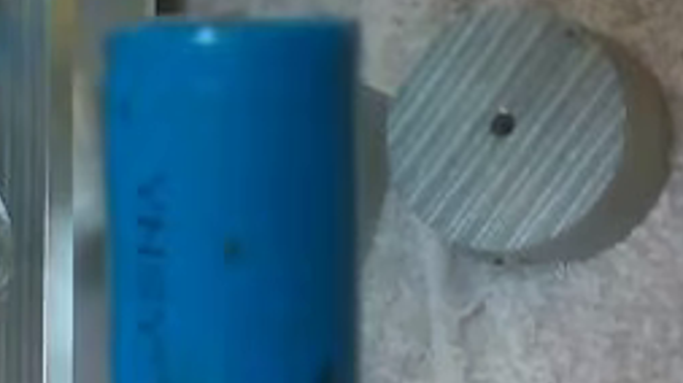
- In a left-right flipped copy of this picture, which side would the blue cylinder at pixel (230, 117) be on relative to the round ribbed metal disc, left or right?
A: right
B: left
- A
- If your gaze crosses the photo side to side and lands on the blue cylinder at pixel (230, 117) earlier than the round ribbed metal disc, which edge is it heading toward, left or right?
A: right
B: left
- A
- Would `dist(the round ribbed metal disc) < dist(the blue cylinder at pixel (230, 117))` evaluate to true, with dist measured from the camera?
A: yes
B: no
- B
